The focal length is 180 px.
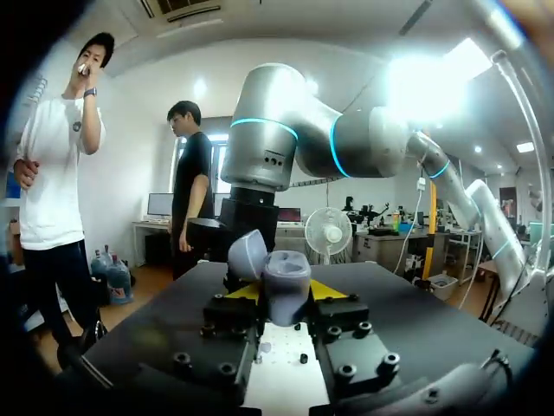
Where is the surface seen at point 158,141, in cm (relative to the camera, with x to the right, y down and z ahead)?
(-219.8, -122.3, 244.3)

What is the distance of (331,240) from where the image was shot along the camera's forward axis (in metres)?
1.081

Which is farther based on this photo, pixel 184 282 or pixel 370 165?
pixel 184 282

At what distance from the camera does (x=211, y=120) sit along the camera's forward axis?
266.9 centimetres

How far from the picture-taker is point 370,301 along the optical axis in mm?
350

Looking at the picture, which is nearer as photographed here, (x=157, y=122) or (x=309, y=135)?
(x=309, y=135)

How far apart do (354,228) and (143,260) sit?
2.999 m

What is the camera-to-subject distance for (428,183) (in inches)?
103.22

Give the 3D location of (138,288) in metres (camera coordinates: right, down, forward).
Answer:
(-1.650, 0.859, 1.427)

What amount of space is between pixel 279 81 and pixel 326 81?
86.87 inches

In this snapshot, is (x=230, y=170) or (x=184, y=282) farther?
(x=184, y=282)

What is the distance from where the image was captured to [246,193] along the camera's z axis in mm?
213

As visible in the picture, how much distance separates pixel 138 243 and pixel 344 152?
2993 millimetres

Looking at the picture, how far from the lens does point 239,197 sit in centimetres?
21.3

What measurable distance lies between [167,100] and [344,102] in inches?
102.02

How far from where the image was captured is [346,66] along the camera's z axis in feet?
4.780

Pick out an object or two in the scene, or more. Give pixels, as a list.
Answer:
- case [279,291]

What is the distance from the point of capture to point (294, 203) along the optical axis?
107.98 inches
